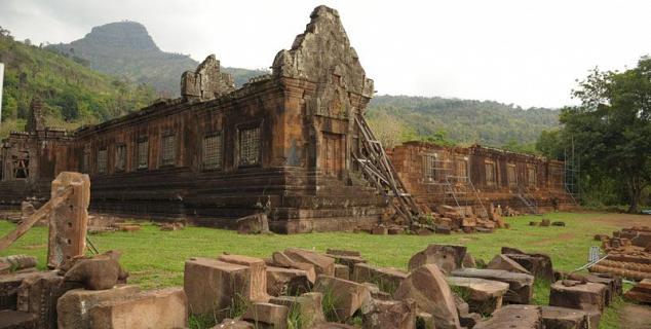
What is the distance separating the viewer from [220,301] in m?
3.85

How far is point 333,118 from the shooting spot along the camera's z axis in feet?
44.6

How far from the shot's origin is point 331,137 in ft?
45.4

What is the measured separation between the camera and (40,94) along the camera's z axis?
211 feet

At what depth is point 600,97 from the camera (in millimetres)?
31453

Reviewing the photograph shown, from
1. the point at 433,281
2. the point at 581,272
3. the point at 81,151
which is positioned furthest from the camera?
the point at 81,151

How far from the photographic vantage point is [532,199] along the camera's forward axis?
1082 inches

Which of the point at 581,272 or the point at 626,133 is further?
the point at 626,133

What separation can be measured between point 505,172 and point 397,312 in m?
24.3

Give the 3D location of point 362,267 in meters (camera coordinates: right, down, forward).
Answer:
(0.39, 1.07, 5.08)

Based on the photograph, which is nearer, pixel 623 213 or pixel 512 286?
pixel 512 286

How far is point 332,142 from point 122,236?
6.05m

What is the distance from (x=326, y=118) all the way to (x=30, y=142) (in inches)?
815

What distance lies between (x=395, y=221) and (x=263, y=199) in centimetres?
376

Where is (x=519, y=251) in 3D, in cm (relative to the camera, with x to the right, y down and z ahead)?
(266, 119, 676)

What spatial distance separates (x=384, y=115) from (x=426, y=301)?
146 ft

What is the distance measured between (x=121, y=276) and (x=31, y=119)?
28342mm

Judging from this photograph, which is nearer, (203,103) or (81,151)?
(203,103)

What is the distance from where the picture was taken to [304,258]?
199 inches

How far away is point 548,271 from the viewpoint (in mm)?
5883

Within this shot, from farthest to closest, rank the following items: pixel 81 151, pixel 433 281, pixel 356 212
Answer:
pixel 81 151
pixel 356 212
pixel 433 281

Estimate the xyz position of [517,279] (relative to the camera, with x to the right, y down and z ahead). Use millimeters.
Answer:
(1941, 1161, 4980)

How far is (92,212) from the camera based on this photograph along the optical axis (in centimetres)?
2155
